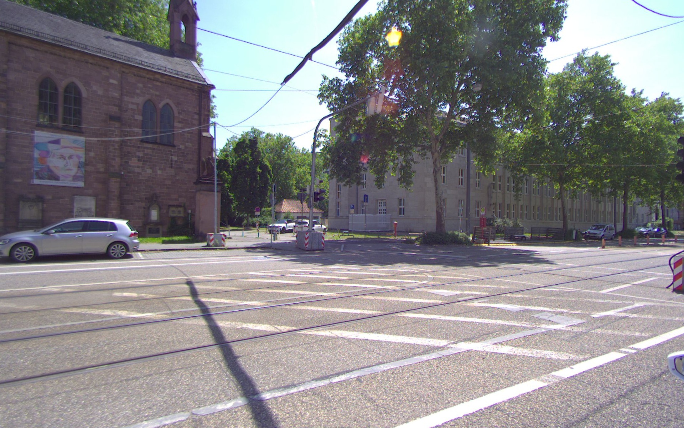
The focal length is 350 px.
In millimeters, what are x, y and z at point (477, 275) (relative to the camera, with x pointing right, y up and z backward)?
(3644, -1533, -9592)

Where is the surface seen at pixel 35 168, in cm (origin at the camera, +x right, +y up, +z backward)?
(-1527, 229, -1731)

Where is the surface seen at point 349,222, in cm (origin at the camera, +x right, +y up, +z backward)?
(61, -64, -4218)

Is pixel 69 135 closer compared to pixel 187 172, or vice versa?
pixel 69 135

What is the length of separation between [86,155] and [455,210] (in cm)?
3482

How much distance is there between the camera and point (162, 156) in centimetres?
2118

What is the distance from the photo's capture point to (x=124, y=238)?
43.8ft

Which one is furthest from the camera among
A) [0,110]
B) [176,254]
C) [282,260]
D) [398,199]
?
[398,199]

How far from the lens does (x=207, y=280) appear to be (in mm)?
8221

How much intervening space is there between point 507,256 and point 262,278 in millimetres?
10905

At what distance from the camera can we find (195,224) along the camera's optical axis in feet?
65.8

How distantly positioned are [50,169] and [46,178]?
1.52 ft

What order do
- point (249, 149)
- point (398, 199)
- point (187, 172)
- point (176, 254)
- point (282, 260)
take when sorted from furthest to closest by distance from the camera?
point (249, 149), point (398, 199), point (187, 172), point (176, 254), point (282, 260)

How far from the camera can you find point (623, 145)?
3305 centimetres

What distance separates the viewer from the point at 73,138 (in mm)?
18278

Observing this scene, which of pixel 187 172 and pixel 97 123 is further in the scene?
pixel 187 172

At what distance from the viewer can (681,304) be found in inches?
257

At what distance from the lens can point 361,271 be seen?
9.92 meters

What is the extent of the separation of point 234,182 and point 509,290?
4802 cm

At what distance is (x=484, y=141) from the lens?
2506 cm

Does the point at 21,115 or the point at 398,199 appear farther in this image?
the point at 398,199

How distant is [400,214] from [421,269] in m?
30.2

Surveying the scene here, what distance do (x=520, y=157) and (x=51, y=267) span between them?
38.6 metres
